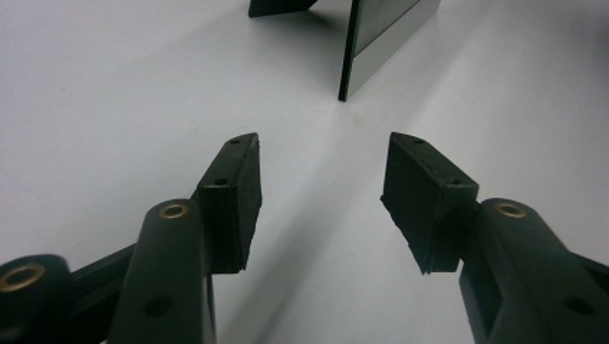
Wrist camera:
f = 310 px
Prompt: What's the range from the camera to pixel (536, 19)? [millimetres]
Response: 318 mm from the camera.

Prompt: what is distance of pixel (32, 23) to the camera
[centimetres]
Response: Depth: 16.7 cm.

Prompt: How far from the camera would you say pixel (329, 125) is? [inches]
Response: The camera is 6.9 in from pixel (329, 125).

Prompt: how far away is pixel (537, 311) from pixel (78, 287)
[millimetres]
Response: They're about 82 mm apart.

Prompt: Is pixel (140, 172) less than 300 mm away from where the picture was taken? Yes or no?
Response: yes

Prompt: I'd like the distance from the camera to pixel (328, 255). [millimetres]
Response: Somewhere near 137 mm.

